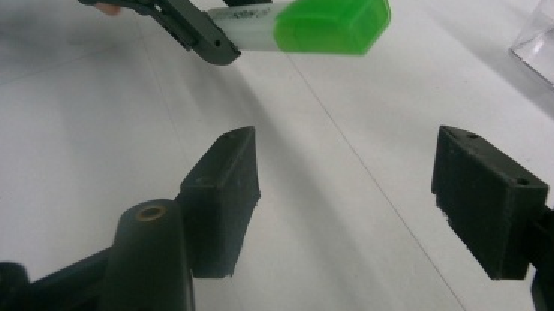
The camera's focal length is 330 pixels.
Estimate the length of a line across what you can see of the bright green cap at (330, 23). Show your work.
Real size ≈ 4.5 cm
Endpoints: (276, 23), (388, 23)
Size in the image = 388 - 276 = 112 px
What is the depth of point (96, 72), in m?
0.233
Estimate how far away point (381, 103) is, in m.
0.216
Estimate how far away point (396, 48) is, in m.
0.244
